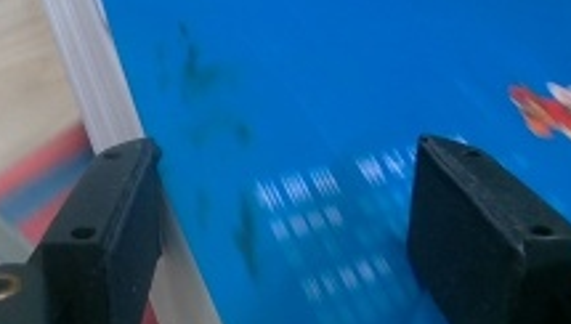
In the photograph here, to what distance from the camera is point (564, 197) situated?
12.2 cm

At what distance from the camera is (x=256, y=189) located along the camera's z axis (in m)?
0.10

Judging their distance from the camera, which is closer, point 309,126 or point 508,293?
point 508,293

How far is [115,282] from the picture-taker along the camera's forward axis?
2.76 inches

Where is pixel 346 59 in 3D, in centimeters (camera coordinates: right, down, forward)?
(1.4, -2.3, 13.3)

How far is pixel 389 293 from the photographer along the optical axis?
94mm

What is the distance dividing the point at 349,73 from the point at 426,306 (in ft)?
0.18

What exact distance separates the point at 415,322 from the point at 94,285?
5.1cm

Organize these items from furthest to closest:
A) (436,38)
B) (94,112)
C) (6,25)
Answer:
(6,25), (436,38), (94,112)

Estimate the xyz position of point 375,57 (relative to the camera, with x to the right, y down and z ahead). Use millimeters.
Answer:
(21, -25, 138)

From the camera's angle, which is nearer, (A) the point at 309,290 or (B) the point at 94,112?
(A) the point at 309,290

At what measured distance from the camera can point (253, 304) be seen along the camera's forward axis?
8.5 cm

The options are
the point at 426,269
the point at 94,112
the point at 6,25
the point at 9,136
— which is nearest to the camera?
the point at 426,269

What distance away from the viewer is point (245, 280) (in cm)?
8.7

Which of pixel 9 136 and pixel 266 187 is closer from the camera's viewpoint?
pixel 266 187

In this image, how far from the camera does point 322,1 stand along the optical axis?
0.15 meters

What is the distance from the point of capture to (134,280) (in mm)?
78

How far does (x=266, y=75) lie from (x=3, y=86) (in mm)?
153

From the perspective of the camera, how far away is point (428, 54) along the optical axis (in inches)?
5.80

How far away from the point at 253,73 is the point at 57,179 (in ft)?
0.21

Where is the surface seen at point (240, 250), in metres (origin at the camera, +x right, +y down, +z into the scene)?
(-0.007, 0.014, 0.089)
